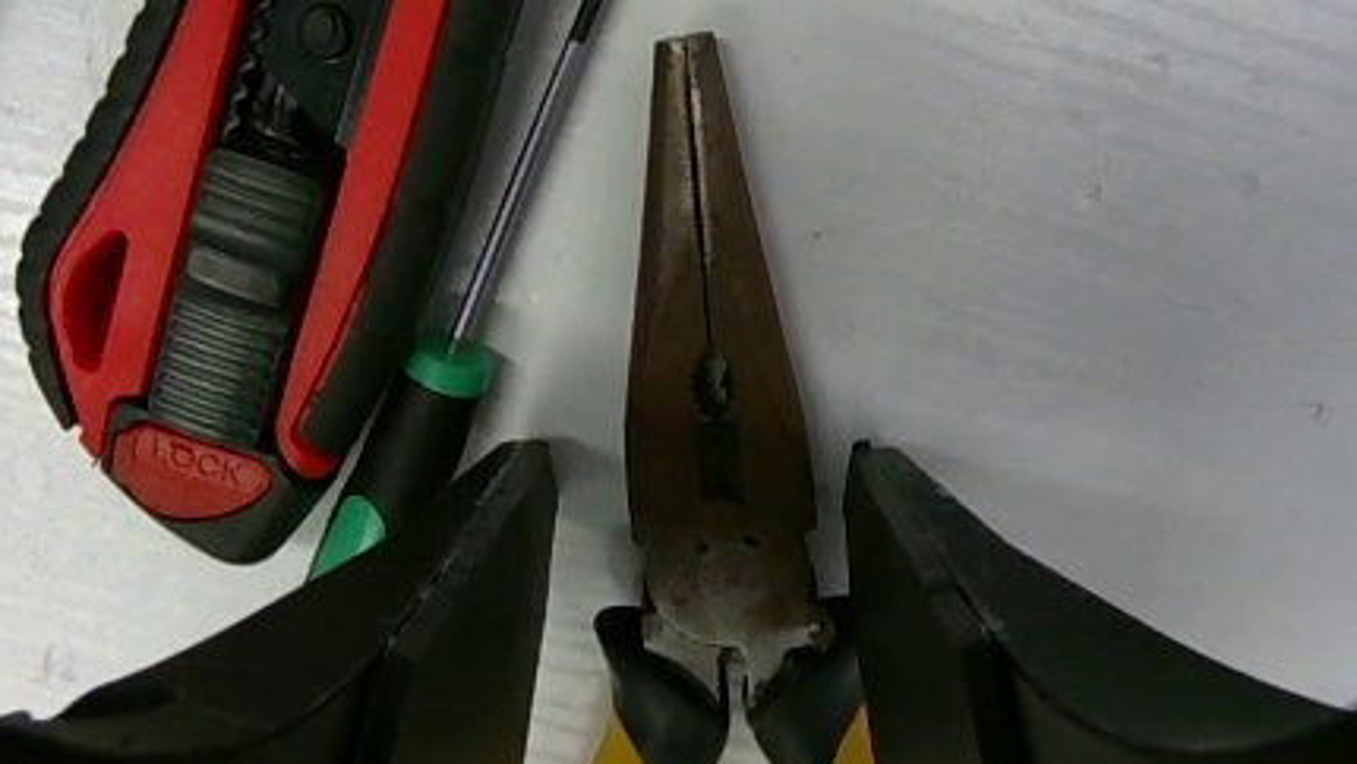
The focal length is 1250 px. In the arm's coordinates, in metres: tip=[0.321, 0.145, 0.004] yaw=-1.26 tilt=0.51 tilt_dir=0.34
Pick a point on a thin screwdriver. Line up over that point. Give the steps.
Thin screwdriver: pixel (443, 374)
Going straight down, the gripper lands at: (693, 472)
Offset right in the image ≈ -0.026 m
Offset up in the image ≈ 0.016 m
Image right, in the arm's axes = (cos(yaw), sin(yaw)) = (cos(-1.26), sin(-1.26)) = (0.306, -0.952)
Image up, in the arm's axes = (-sin(yaw), cos(yaw)) = (0.952, 0.306)
Move = offset right · image right + offset up · image up = -0.026 · (0.306, -0.952) + 0.016 · (0.952, 0.306) = (0.007, 0.030) m
Goal = tip + move = (0.321, 0.145) + (0.007, 0.030) = (0.328, 0.175) m
Length of the move = √(0.007² + 0.030²) = 0.031 m
Lined up already (within 0.02 m)? 0.031 ≥ 0.02, so no
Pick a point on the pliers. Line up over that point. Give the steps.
Pliers: pixel (711, 304)
Going straight down, the gripper lands at: (693, 472)
Offset right in the image ≈ 0.003 m
Offset up in the image ≈ 0.023 m
Image right, in the arm's axes = (cos(yaw), sin(yaw)) = (cos(-1.26), sin(-1.26)) = (0.306, -0.952)
Image up, in the arm's axes = (-sin(yaw), cos(yaw)) = (0.952, 0.306)
Move = offset right · image right + offset up · image up = 0.003 · (0.306, -0.952) + 0.023 · (0.952, 0.306) = (0.023, 0.004) m
Goal = tip + move = (0.321, 0.145) + (0.023, 0.004) = (0.344, 0.149) m
Length of the move = √(0.023² + 0.004²) = 0.023 m
Lined up already (within 0.02 m)? 0.023 ≥ 0.02, so no
